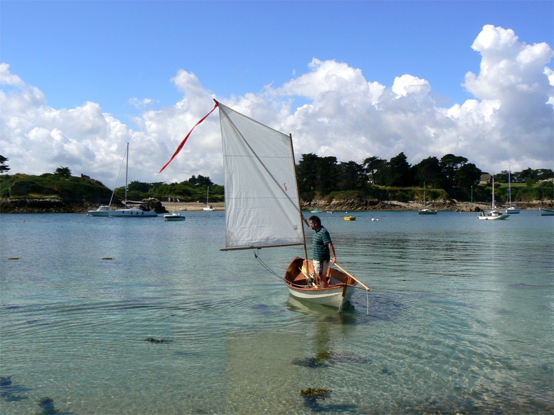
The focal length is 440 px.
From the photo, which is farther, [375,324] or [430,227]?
[430,227]

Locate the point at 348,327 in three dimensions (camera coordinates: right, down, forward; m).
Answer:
(2.18, 3.65, 13.48)

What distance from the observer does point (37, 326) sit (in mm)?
13703

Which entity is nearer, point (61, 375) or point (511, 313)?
point (61, 375)

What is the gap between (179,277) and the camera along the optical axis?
23.3 meters

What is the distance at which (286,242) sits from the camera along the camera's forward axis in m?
17.0

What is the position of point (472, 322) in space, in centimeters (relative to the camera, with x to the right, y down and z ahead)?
(617, 363, 1399)

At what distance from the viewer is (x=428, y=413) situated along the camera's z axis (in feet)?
26.7

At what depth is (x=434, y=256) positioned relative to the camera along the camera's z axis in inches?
1299

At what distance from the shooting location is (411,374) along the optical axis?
9.86 meters

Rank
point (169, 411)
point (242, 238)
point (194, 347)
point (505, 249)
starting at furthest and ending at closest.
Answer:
1. point (505, 249)
2. point (242, 238)
3. point (194, 347)
4. point (169, 411)

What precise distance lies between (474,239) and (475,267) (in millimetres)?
24669

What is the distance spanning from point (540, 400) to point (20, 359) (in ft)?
37.8

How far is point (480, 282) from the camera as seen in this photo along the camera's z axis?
2120 centimetres

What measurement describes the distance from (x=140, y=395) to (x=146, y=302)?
8561 mm

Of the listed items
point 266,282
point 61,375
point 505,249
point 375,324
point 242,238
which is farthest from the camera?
point 505,249

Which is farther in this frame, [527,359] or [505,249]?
[505,249]

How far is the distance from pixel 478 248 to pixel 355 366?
32294 millimetres

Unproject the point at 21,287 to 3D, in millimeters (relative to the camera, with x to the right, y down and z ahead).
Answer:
(-11467, 3589, 19938)

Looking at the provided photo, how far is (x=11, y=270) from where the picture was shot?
2502 cm

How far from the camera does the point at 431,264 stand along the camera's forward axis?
91.8 ft

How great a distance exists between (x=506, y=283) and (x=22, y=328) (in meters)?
19.9

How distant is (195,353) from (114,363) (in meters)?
1.95
